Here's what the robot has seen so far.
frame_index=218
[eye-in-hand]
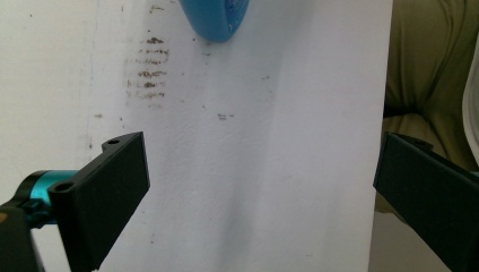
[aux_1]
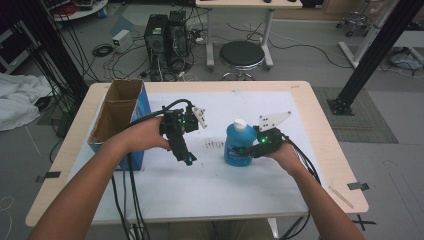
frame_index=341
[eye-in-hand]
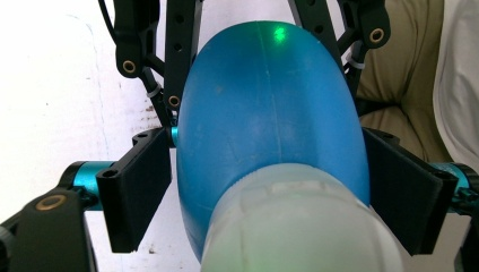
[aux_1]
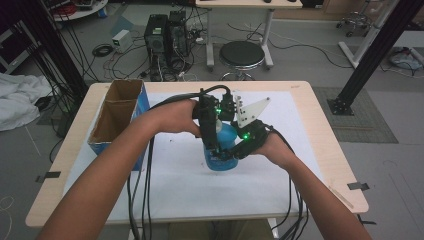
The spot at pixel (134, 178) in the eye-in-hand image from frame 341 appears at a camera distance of 7.7 centimeters.
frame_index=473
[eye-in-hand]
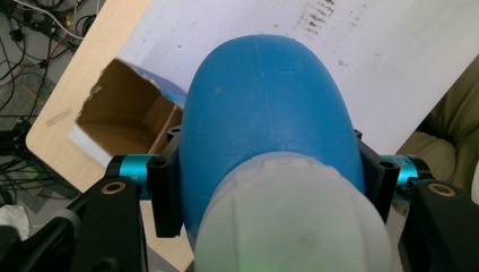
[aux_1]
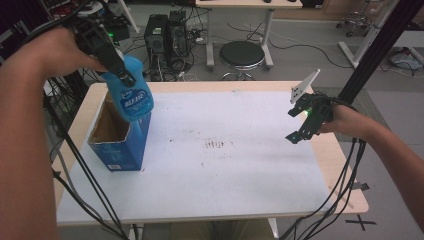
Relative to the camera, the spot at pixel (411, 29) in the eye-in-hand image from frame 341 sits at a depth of 39.1 centimeters.
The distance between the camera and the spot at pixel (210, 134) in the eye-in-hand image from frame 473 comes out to 9.0 centimeters.
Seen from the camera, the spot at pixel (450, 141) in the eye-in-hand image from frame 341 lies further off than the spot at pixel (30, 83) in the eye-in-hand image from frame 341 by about 8.1 centimeters.
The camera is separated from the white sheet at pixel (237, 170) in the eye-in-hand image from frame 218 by 24.9 centimeters.
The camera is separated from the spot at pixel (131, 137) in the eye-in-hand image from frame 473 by 37.5 centimeters.
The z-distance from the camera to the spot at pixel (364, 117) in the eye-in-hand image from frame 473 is 41.0 centimeters.
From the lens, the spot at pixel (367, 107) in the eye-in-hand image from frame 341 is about 49.4 centimeters away.
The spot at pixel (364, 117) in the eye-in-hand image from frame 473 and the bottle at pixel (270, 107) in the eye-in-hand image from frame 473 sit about 37.8 centimeters from each other.
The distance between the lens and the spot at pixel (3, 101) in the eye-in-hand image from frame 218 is 24.9 centimeters.
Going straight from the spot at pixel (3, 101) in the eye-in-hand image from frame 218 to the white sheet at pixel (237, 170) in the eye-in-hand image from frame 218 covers 24.9 centimeters.
